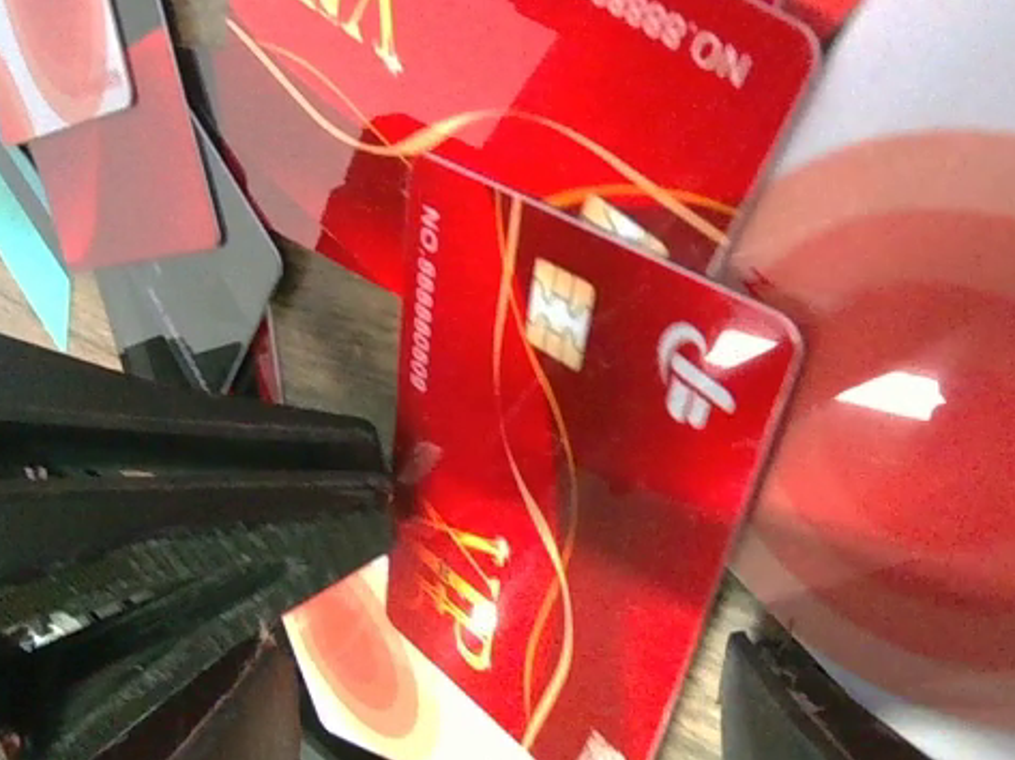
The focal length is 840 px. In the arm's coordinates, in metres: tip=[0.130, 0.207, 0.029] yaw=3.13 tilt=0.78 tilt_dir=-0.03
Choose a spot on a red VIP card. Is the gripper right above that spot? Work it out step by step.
Red VIP card: pixel (593, 391)
Going straight down, the gripper lands at: (608, 616)
Gap right in the image ≈ -0.003 m
Gap up in the image ≈ 0.030 m
Image right, in the arm's axes = (cos(yaw), sin(yaw)) = (cos(3.13), sin(3.13)) = (-1.000, 0.012)
Image up, in the arm's axes = (-sin(yaw), cos(yaw)) = (-0.012, -1.000)
Move = gap right × image right + gap up × image up = -0.003 × (-1.000, 0.012) + 0.030 × (-0.012, -1.000) = (0.003, -0.030) m
Target = tip + move = (0.130, 0.207) + (0.003, -0.030) = (0.133, 0.177) m
Length of the move = √(0.003² + (-0.030)²) = 0.030 m
Lined up (within 0.02 m)? 0.030 ≥ 0.02, so no
